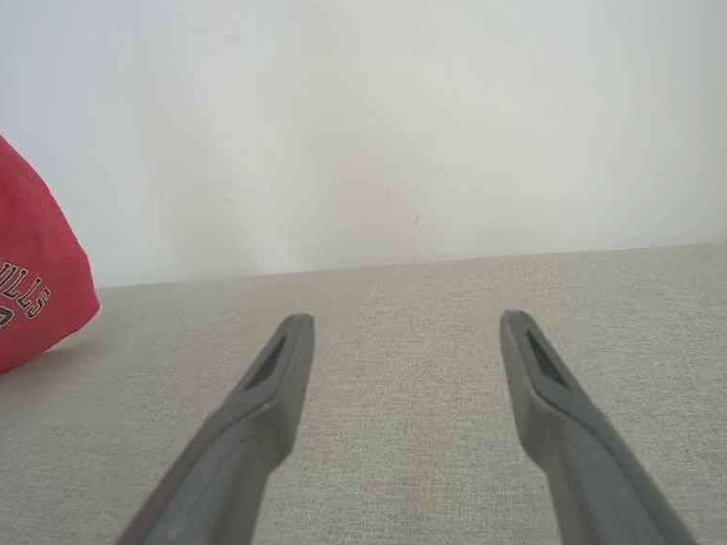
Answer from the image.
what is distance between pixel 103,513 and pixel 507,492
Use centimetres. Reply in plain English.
The distance of pixel 103,513 from pixel 507,492 is about 21.1 centimetres.
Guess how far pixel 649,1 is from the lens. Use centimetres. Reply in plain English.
Along the camera's viewing axis, pixel 649,1 is 46.8 centimetres out.
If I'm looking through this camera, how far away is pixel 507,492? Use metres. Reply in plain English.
The estimated depth of pixel 507,492 from the camera is 0.202 metres.
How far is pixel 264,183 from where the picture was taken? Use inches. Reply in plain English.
The depth of pixel 264,183 is 26.4 inches.
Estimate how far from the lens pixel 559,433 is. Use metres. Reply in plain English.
Seen from the camera, pixel 559,433 lies at a depth of 0.072 metres.
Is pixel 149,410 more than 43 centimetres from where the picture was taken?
No.
